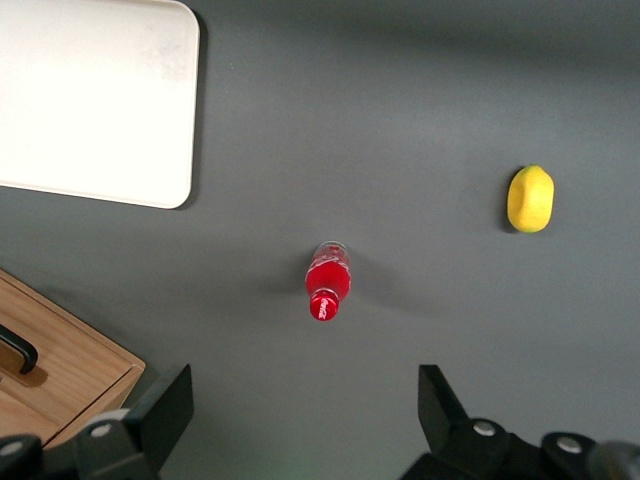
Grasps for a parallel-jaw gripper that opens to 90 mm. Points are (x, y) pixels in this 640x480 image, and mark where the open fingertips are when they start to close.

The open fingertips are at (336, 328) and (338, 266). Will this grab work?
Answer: Yes

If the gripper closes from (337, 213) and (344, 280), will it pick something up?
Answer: No

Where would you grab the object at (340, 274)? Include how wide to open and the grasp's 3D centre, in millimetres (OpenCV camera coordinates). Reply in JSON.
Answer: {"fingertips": [[300, 293], [349, 309]], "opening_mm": 53, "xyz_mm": [0, 63, 401]}

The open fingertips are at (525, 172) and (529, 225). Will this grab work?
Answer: No

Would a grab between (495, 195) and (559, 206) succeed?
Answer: Yes

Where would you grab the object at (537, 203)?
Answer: [[500, 198], [555, 199]]

